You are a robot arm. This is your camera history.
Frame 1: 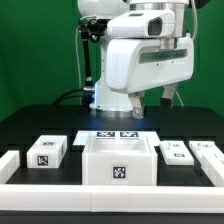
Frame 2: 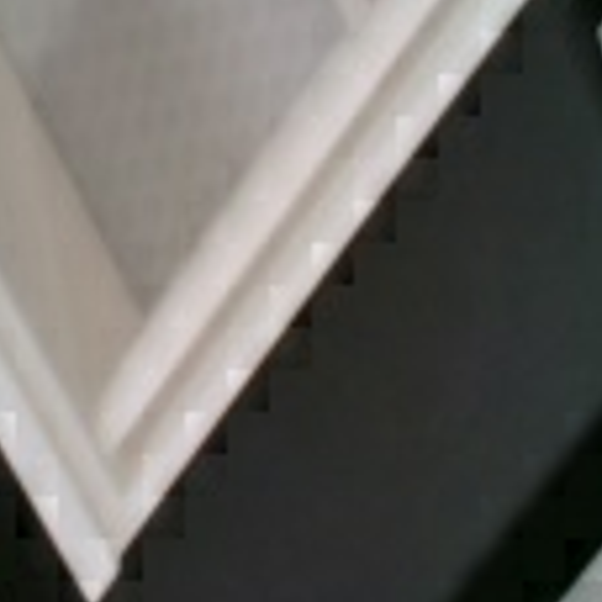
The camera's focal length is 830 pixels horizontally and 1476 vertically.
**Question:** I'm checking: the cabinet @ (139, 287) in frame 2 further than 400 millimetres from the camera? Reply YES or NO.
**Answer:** NO

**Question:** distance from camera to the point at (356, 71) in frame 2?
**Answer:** 140 millimetres

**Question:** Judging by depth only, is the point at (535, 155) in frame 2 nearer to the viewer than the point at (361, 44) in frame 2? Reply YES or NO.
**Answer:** NO

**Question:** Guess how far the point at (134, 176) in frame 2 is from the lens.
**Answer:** 192 millimetres

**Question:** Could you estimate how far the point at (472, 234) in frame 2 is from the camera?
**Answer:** 205 millimetres

